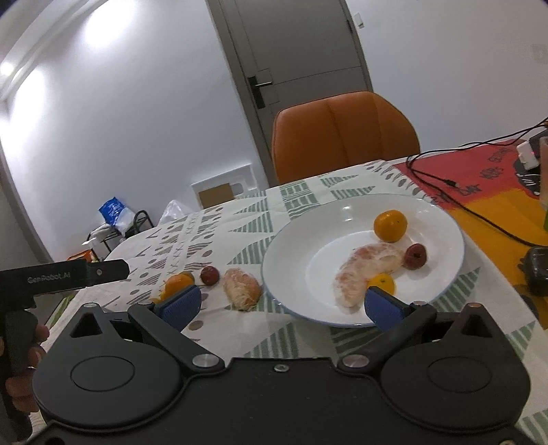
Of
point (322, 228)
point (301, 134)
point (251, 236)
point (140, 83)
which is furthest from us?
point (140, 83)

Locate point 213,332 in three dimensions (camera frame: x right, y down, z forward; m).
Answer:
(-0.071, 0.111, 0.244)

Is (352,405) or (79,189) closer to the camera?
(352,405)

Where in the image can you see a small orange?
(382,283)

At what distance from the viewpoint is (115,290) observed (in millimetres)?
369

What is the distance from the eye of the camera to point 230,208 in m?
0.536

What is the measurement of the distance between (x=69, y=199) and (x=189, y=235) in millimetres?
2191

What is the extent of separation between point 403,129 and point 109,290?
34.46 inches

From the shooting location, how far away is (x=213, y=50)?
4.471 ft

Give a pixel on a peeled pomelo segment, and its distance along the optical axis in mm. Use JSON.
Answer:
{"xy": [366, 270], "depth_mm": 234}

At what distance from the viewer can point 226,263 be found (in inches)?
13.80

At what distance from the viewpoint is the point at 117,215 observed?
1.697 meters

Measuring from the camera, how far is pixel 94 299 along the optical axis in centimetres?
36.2

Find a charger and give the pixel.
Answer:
(528, 154)

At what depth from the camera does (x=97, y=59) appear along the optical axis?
4.121 feet

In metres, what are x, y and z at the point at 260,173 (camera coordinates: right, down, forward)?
(-0.150, -0.367, 1.766)

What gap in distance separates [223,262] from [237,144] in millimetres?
1472

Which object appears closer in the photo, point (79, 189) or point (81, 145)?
point (81, 145)

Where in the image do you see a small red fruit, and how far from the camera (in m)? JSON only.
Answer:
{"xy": [415, 256], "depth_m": 0.222}

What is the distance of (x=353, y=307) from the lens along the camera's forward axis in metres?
0.213

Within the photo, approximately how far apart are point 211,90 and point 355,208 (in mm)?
1569

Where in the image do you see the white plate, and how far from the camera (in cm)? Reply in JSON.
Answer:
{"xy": [295, 260], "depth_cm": 28.7}
